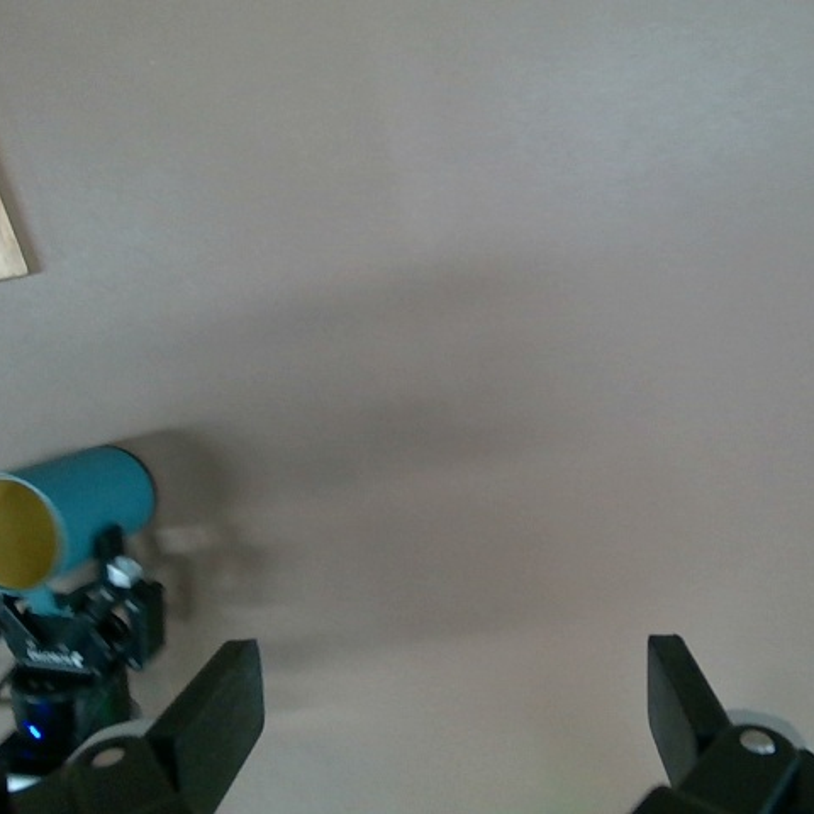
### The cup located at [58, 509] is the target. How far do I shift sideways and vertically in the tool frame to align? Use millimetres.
267 mm to the left, 32 mm down

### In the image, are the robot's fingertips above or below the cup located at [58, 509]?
below

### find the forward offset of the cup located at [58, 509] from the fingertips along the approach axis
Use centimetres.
24.9 cm

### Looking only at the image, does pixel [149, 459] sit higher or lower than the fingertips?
higher

